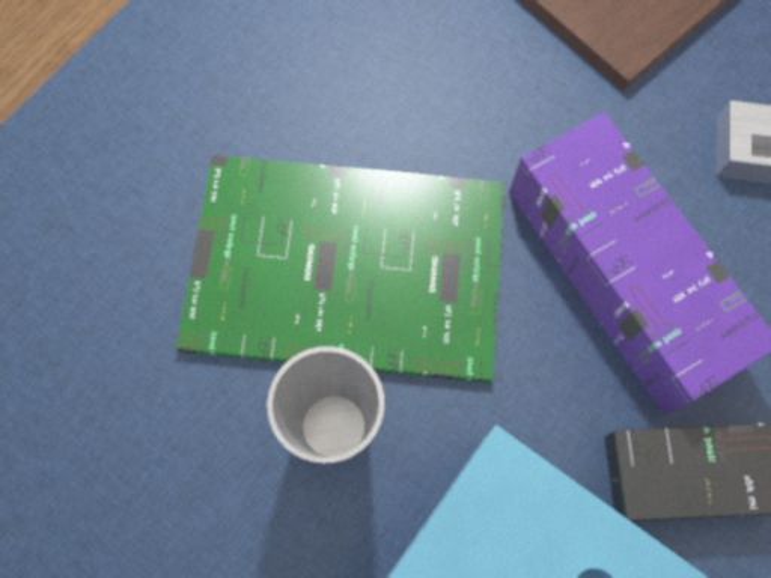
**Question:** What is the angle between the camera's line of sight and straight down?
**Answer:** 18°

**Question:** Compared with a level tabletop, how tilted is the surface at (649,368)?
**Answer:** 90°

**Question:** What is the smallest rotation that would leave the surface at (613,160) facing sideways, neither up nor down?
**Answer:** 90°

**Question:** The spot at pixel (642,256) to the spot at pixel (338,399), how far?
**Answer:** 0.24 m

